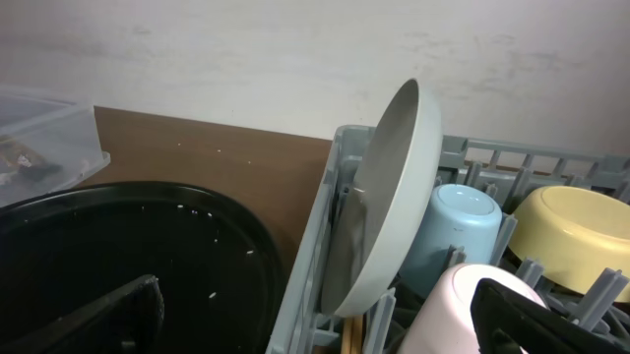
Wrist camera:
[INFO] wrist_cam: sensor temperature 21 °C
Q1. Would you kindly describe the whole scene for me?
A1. A grey dish rack on a brown surface holds a white plate and several pastel cups or bowls in blue, pink and yellow. To its left are a large round black object and part of a clear plastic container. A pale wall fills the background, and dark gripper fingers show at the bottom edge.

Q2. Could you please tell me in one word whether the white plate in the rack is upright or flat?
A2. Upright

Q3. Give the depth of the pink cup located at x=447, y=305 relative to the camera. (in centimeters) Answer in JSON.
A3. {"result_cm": 17.9}

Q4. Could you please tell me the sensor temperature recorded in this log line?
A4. The recorded sensor temperature is 21 °C.

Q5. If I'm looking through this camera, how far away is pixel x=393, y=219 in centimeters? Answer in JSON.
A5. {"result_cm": 16.1}

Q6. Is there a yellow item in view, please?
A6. Yes, there is.

